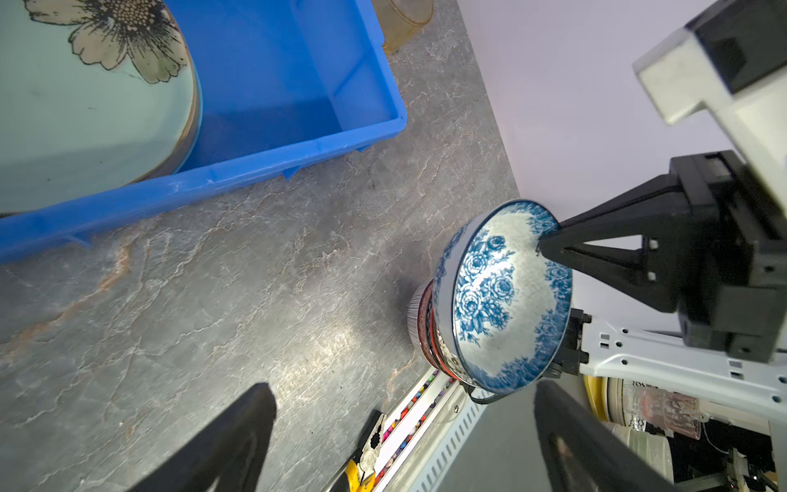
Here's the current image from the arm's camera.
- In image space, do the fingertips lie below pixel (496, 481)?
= no
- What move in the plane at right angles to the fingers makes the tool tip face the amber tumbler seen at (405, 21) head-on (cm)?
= 1.1 right and 15.4 up
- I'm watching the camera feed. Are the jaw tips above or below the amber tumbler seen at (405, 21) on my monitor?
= below
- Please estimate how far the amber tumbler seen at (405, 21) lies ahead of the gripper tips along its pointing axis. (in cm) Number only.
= 31.2
